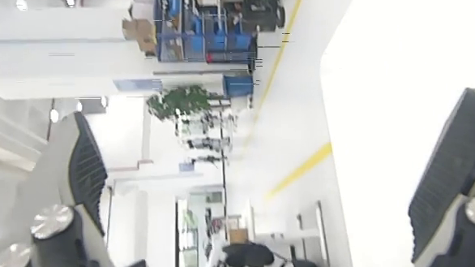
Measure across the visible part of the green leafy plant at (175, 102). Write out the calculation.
Actual size: about 111.7 cm
Opposite edges: (148, 109), (208, 95)
Size in pixels = sqrt((208 - 148)^2 + (109 - 95)^2) = 62 px
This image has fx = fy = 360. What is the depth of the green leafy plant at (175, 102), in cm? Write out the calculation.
Distance from the camera = focal length * actual size / size in pixels = 360 * 111.7 / 62 = 648.6 cm
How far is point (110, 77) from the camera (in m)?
5.451
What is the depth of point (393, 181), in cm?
50.7
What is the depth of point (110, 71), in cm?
540.6
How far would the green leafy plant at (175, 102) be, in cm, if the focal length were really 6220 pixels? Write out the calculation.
Distance from the camera = focal length * actual size / size in pixels = 6220 * 111.7 / 62 = 11206.0 cm
